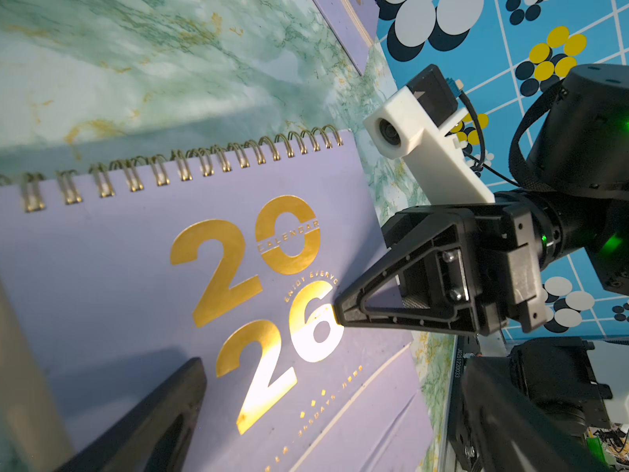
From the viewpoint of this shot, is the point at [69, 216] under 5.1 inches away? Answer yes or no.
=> Yes
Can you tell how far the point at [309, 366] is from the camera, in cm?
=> 14.5 centimetres
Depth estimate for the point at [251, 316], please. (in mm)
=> 127 millimetres
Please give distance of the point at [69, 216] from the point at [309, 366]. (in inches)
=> 4.7 inches
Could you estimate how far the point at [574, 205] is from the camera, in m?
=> 0.168 metres
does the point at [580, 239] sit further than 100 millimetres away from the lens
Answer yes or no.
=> Yes
